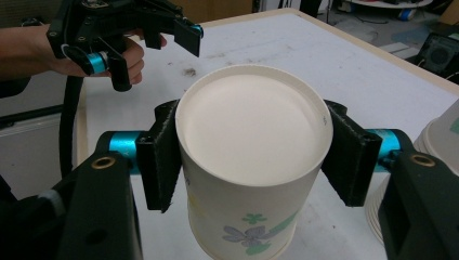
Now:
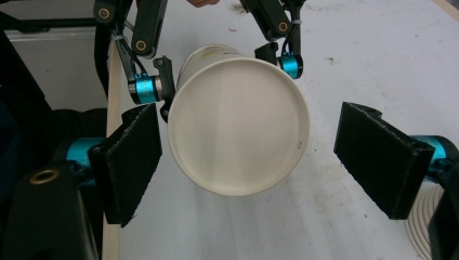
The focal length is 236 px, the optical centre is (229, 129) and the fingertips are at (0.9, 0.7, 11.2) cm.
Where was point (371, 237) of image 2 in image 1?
[343, 246]
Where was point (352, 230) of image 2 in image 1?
[324, 243]
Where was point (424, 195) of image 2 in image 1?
[376, 193]
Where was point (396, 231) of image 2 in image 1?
[364, 233]
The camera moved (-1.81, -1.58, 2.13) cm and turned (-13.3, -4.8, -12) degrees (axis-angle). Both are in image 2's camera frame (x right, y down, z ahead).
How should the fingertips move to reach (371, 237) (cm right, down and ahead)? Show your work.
Same point in image 1: (343, 246)
Lens distortion: small
Without the rotation = (343, 246) rotated by (13.3, 4.8, 12) degrees = (336, 208)
Disparity in x = 336 - 371 = -35 px
Pixels from centre = 336 - 229 = 107 px
Depth = (focal length × move right - pixels from centre × move ahead) / disparity = (236 × (-1.81) - 107 × 2.13) / (-35) = (-427.16 - 227.91) / (-35) = -655.07 / (-35) = 18.7 cm
Right of the camera ≈ 11.4 cm
Down from the camera ≈ 8.7 cm
Offset = (right, down, depth) - fingertips = (11.4, 8.7, 18.7) - (0.9, 0.7, 11.2) = (10.5, 8.0, 7.5) cm
Between the fingers? no
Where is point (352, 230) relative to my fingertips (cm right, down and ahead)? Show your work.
Same point in image 1: (324, 243)
Lens distortion: small
Without the rotation = (324, 243) rotated by (13.3, 4.8, 12) degrees = (319, 202)
Disparity in x = 319 - 352 = -33 px
Pixels from centre = 319 - 229 = 90 px
Depth = (focal length × move right - pixels from centre × move ahead) / disparity = (236 × (-1.81) - 90 × 2.13) / (-33) = (-427.16 - 191.7) / (-33) = -618.86 / (-33) = 18.8 cm
Right of the camera = (x - centre x) × depth / focal length = (352 - 229) × 18.8 / 236 = 9.8 cm
Down from the camera = (y - centre y) × depth / focal length = (230 - 129) × 18.8 / 236 = 8.0 cm
Offset = (right, down, depth) - fingertips = (9.8, 8.0, 18.8) - (0.9, 0.7, 11.2) = (8.9, 7.3, 7.6) cm
Between the fingers? no
